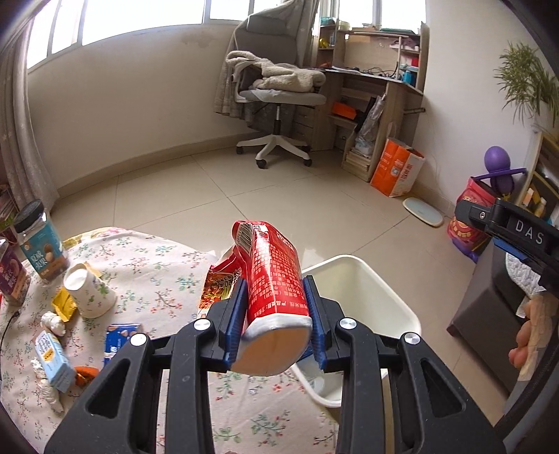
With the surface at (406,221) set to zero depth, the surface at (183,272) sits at -0.647 metres.
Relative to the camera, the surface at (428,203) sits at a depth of 1.178 metres.
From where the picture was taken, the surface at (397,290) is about 0.653 metres away.
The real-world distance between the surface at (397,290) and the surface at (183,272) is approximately 0.678 metres.
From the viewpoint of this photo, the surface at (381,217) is 1.002 metres away.
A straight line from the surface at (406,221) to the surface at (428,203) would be 0.406 metres long.
